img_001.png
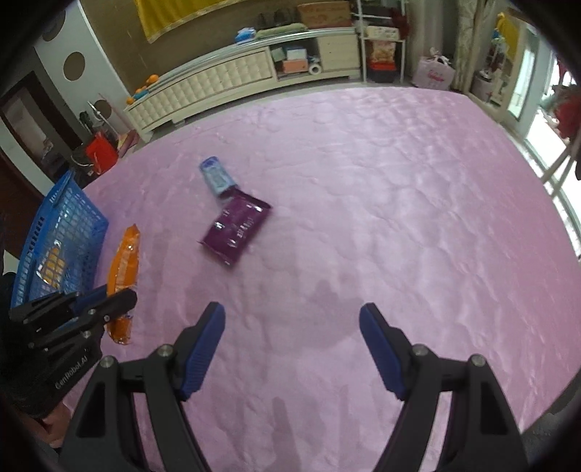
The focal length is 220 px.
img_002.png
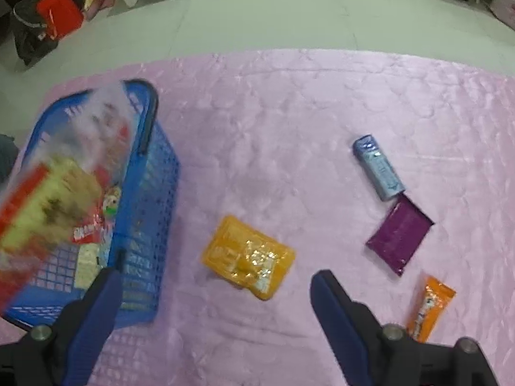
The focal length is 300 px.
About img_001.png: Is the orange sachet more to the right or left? Left
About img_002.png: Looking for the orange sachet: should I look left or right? Right
